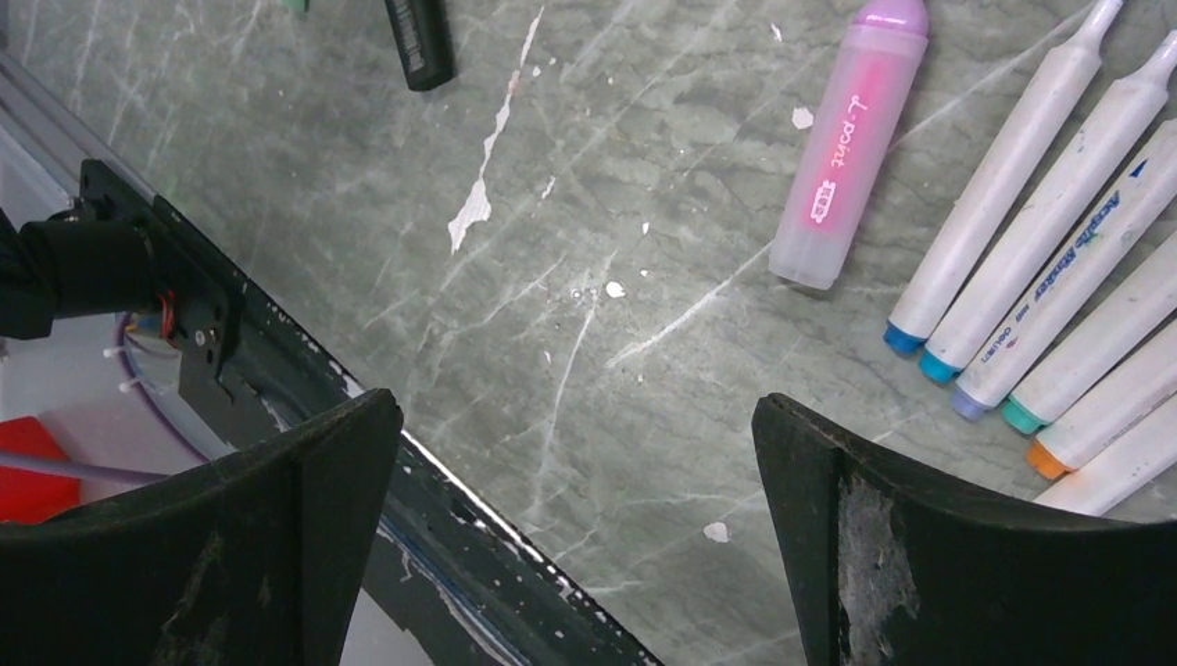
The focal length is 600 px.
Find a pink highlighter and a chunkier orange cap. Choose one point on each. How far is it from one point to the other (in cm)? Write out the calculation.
Pink highlighter: at (884, 45), depth ≈ 17.4 cm
Chunkier orange cap: at (1040, 458), depth ≈ 17.6 cm
Difference in the image plane ≈ 13.0 cm
Depth difference = 17.6 - 17.4 = 0.2 cm
Distance = √(difference in the image plane² + depth difference²) = √(13.0² + 0.2²) = 13.0 cm
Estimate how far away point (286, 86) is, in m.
0.33
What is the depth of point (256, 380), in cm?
38.8
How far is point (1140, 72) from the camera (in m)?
0.15
